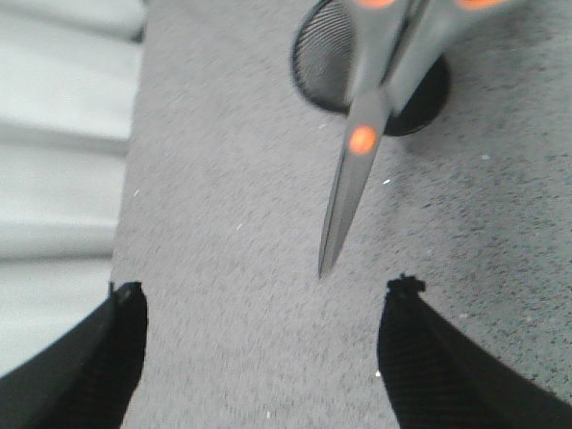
Suppose the image is cut in two down the middle and only the left piece is saved. Is the scissors in the saved piece?
=> no
Poking the scissors so it moves away from the image's vertical centre line: right or left side?
=> left
Measuring distance in pixels from the image's bottom edge, which of the orange pivot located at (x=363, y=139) or the scissors is farther?
=> the scissors
If the gripper pushed the orange pivot sideways away from itself, which way would the orange pivot slide, left or right, from the camera's view?
=> right
Which direction, left or right, would the orange pivot travel in this view if relocated farther from the gripper on the same side?
=> right
